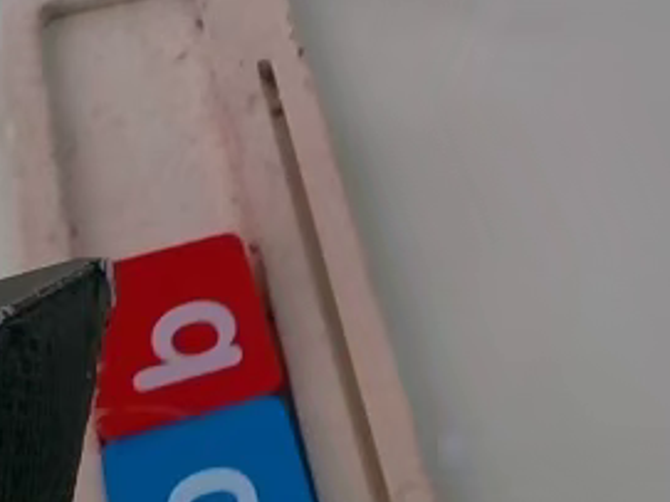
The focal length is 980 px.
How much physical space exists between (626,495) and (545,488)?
1.4cm

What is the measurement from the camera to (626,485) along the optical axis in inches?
6.42

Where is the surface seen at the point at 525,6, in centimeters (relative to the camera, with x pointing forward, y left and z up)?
(20.6, -4.1, 5.2)

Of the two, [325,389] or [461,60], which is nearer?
[325,389]

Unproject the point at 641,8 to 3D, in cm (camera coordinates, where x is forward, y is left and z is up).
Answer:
(20.5, -6.6, 5.2)

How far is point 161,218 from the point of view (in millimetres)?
185

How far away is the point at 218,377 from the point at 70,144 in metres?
0.061

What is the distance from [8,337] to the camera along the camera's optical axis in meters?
0.077

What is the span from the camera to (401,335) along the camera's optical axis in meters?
0.175

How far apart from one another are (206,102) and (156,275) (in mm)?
44

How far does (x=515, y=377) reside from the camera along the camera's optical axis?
171mm

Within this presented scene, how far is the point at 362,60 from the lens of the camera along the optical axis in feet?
0.656

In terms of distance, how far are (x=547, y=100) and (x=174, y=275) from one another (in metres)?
0.083

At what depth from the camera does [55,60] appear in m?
0.201

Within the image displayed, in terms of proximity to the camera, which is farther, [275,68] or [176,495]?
[275,68]

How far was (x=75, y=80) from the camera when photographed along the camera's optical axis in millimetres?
198

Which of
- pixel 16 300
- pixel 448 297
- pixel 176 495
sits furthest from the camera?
pixel 448 297

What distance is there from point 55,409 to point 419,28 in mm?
138

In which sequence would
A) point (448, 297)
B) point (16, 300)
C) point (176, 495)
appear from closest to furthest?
point (16, 300)
point (176, 495)
point (448, 297)

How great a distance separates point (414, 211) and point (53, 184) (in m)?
0.069

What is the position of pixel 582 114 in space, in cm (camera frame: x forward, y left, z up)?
(19.4, -5.0, 2.7)

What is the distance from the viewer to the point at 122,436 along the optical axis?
0.158 metres
